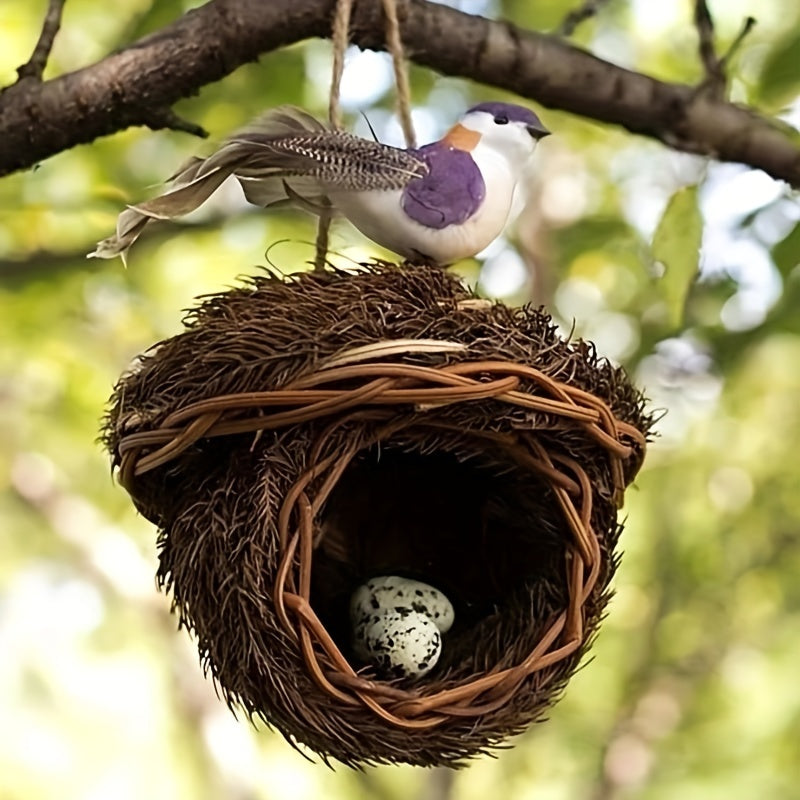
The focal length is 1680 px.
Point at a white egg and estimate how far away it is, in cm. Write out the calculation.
Location: (401, 600)
Edges: (353, 594), (452, 606)
Span in the image = sqrt((452 - 353)**2 + (606 - 594)**2) = 100 px
Physical span ~ 3.5 cm
Distance = focal length * physical span / span in the image = 1680 * 3.5 / 100 = 58.8 cm
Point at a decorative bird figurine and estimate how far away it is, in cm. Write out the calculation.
Location: (365, 178)
Edges: (121, 214), (521, 174)
Span in the image = sqrt((521 - 121)**2 + (214 - 174)**2) = 402 px
Physical span ~ 13.2 cm
Distance = focal length * physical span / span in the image = 1680 * 13.2 / 402 = 55.2 cm
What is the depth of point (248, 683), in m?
0.531
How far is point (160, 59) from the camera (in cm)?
64.9
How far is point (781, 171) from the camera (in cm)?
73.5
